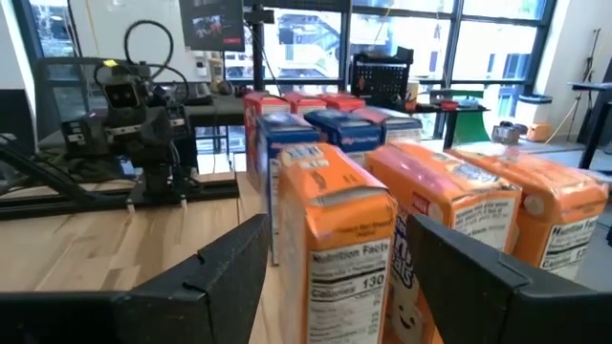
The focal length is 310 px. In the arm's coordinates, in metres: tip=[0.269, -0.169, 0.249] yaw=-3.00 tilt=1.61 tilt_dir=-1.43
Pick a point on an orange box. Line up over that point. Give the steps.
Orange box: pixel (338, 208)
Going straight down, the gripper lands at: (340, 227)
Offset right in the picture ≈ -0.002 m
Offset up in the picture ≈ 0.003 m
Picture right, in the arm's axes = (cos(yaw), sin(yaw)) = (cos(-3.00), sin(-3.00)) = (-0.990, -0.141)
Picture up, in the arm's axes = (-sin(yaw), cos(yaw)) = (0.141, -0.990)
Move = offset right · picture right + offset up · picture up = -0.002 · (-0.990, -0.141) + 0.003 · (0.141, -0.990) = (0.002, -0.003) m
Goal = tip + move = (0.269, -0.169) + (0.002, -0.003) = (0.271, -0.172) m
Length of the move = √(0.002² + (-0.003)²) = 0.004 m
Lined up before moving (within 0.02 m)? 0.004 < 0.02, so yes
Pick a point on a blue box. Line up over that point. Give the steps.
Blue box: pixel (283, 129)
Going straight down, the gripper lands at: (340, 227)
Offset right in the picture ≈ -0.033 m
Offset up in the picture ≈ 0.142 m
Picture right, in the arm's axes = (cos(yaw), sin(yaw)) = (cos(-3.00), sin(-3.00)) = (-0.990, -0.141)
Picture up, in the arm's axes = (-sin(yaw), cos(yaw)) = (0.141, -0.990)
Move = offset right · picture right + offset up · picture up = -0.033 · (-0.990, -0.141) + 0.142 · (0.141, -0.990) = (0.053, -0.136) m
Goal = tip + move = (0.269, -0.169) + (0.053, -0.136) = (0.322, -0.305) m
Length of the move = √(0.053² + (-0.136)²) = 0.146 m
Lined up before moving (within 0.02 m)? 0.146 ≥ 0.02, so no
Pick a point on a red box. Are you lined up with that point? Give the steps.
Red box: pixel (304, 103)
Going straight down, the gripper lands at: (340, 227)
Offset right in the picture ≈ -0.020 m
Offset up in the picture ≈ 0.296 m
Picture right, in the arm's axes = (cos(yaw), sin(yaw)) = (cos(-3.00), sin(-3.00)) = (-0.990, -0.141)
Picture up, in the arm's axes = (-sin(yaw), cos(yaw)) = (0.141, -0.990)
Move = offset right · picture right + offset up · picture up = -0.020 · (-0.990, -0.141) + 0.296 · (0.141, -0.990) = (0.062, -0.290) m
Goal = tip + move = (0.269, -0.169) + (0.062, -0.290) = (0.331, -0.459) m
Length of the move = √(0.062² + (-0.290)²) = 0.297 m
Lined up (within 0.02 m)? 0.297 ≥ 0.02, so no
